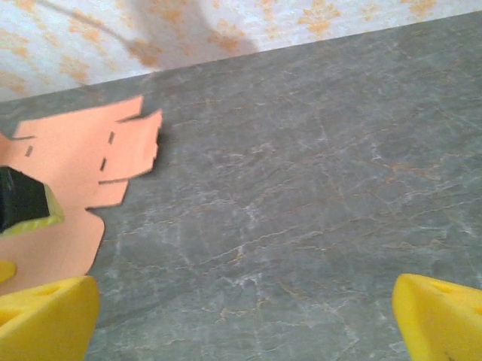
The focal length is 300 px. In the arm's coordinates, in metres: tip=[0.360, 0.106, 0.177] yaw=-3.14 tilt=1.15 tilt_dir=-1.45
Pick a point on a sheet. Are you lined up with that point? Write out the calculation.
Sheet: pixel (75, 165)
Where the gripper would land if lowered straight down: (300, 359)
Offset right in the image ~ -0.287 m
Offset up in the image ~ 0.241 m
Image right, in the arm's axes = (cos(yaw), sin(yaw)) = (cos(-3.14), sin(-3.14)) = (-1.000, -0.002)
Image up, in the arm's axes = (-sin(yaw), cos(yaw)) = (0.002, -1.000)
Move = offset right * image right + offset up * image up = -0.287 * (-1.000, -0.002) + 0.241 * (0.002, -1.000) = (0.287, -0.240) m
New position = tip + move = (0.360, 0.106) + (0.287, -0.240) = (0.647, -0.134) m
Length of the move = sqrt(0.287**2 + (-0.240)**2) = 0.374 m
Lined up (within 0.02 m)? 0.374 >= 0.02, so no
